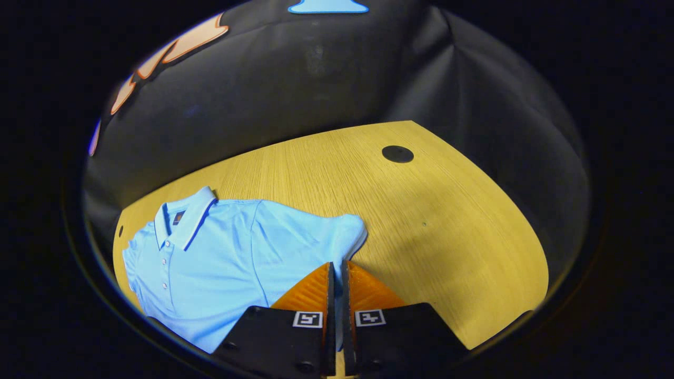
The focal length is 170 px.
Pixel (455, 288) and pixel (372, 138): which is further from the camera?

pixel (372, 138)

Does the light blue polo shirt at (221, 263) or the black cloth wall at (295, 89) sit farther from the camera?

the black cloth wall

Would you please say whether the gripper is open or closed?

The gripper appears to be closed or very nearly closed, with its two fingers close together.

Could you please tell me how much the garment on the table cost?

Sorry, I can't tell its price.

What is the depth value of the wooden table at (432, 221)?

roughly 169mm

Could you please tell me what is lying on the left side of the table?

It is a light blue polo shirt with a collar.

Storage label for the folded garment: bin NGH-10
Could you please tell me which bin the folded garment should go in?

The folded garment should go in bin NGH-10.

